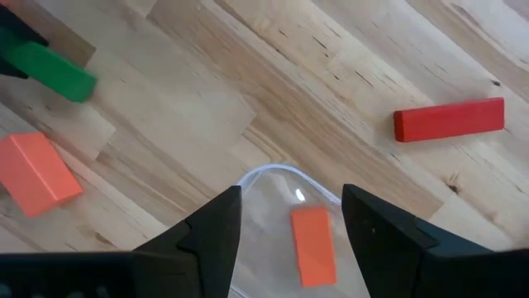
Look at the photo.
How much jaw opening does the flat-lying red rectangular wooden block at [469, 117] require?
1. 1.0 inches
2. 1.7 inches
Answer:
1
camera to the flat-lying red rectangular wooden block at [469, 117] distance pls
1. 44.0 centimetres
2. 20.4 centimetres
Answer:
2
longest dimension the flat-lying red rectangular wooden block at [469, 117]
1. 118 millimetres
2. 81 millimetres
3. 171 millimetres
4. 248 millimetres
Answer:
2
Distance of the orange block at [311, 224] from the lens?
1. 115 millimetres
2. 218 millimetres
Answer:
2
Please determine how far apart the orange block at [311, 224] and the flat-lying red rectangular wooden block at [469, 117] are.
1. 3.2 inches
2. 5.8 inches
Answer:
2
